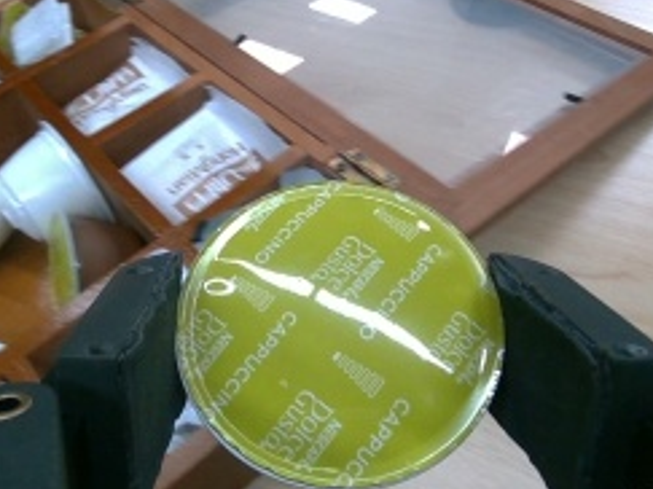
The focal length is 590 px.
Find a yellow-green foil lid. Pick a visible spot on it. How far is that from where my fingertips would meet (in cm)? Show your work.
Where the fingertips would meet: at (332, 294), depth ≈ 11.2 cm
Yellow-green foil lid: at (339, 334), depth ≈ 8.1 cm
Forward = object depth - fingertip depth = 8.1 - 11.2 = -3.1 cm
Right of the fingertips ≈ -0.1 cm
Down from the fingertips ≈ 0.4 cm
Distance = sqrt(forward^2 + right^2 + down^2) = sqrt((-3.1)^2 + (-0.1)^2 + 0.4^2) = 3.1 cm
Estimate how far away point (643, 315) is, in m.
0.223
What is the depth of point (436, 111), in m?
0.295
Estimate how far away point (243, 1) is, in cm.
36.9
